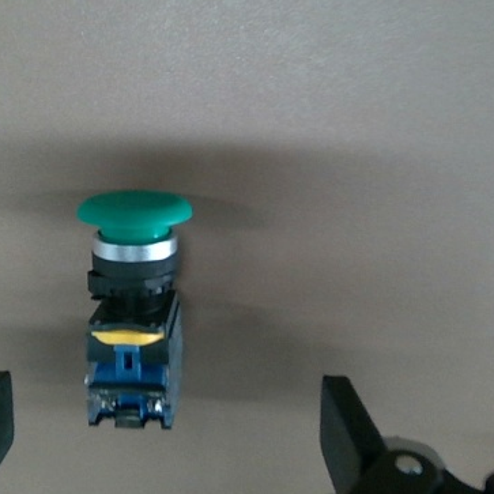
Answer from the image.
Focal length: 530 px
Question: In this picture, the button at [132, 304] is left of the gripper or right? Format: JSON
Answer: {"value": "left"}

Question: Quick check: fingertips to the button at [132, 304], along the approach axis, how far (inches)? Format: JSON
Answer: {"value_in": 0.7}

